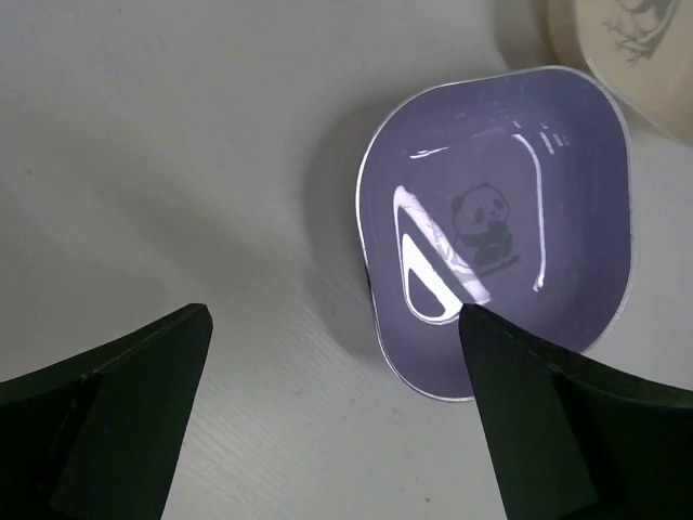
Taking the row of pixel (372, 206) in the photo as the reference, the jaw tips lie below it.
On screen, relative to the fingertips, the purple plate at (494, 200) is higher.
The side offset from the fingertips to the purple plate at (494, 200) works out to 8 centimeters to the right.
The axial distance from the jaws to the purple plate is 8 centimeters.
